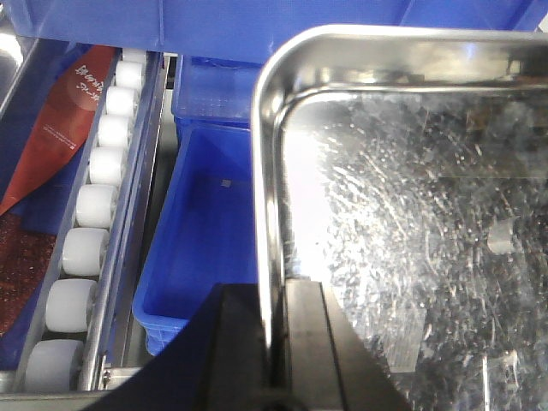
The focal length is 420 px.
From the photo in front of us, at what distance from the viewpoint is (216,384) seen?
7.8 centimetres

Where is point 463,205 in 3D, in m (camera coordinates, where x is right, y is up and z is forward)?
(0.077, -0.008, 0.165)

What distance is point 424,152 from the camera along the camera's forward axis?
166 millimetres

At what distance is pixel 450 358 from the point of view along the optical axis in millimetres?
143

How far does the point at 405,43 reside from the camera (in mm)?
170

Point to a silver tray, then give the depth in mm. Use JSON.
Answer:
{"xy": [411, 214], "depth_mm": 156}

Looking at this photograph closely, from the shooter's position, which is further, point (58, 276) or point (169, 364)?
point (58, 276)

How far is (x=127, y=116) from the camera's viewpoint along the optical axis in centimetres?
38.0

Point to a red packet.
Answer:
[69,110]

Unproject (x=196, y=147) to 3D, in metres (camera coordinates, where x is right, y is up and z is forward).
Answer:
(-0.131, 0.074, 0.821)

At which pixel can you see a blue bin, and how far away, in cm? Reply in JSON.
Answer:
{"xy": [205, 231], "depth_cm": 85.5}

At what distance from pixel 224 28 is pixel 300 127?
231 mm

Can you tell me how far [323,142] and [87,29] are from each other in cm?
27.3

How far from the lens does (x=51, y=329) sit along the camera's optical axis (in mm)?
237

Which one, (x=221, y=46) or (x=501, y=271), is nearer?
(x=501, y=271)

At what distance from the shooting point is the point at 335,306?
0.335ft

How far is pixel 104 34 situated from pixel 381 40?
0.869 ft

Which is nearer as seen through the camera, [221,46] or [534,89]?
[534,89]

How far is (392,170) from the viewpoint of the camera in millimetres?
159
